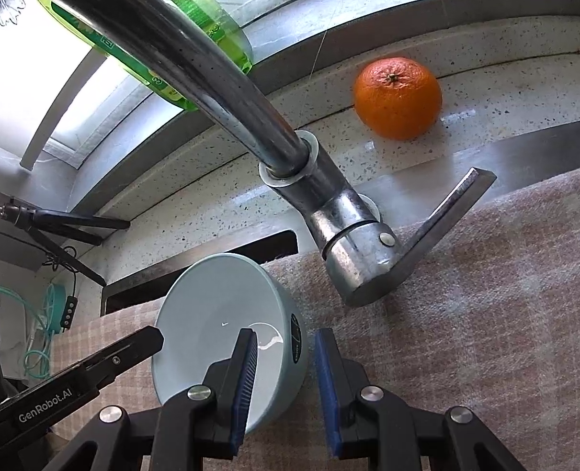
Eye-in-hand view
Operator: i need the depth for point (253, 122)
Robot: Roughly 11.4 cm from the viewpoint.
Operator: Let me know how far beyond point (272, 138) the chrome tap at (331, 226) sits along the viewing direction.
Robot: Around 3.5 cm, I think.
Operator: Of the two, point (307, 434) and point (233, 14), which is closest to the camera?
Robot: That's point (307, 434).
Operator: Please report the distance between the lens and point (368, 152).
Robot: Looks like 24.9 cm.
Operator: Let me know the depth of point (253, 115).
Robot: 11.1 cm, roughly.
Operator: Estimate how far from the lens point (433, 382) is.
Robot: Roughly 13.6 cm.
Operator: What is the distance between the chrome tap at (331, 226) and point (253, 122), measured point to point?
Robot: About 7.1 cm apart.
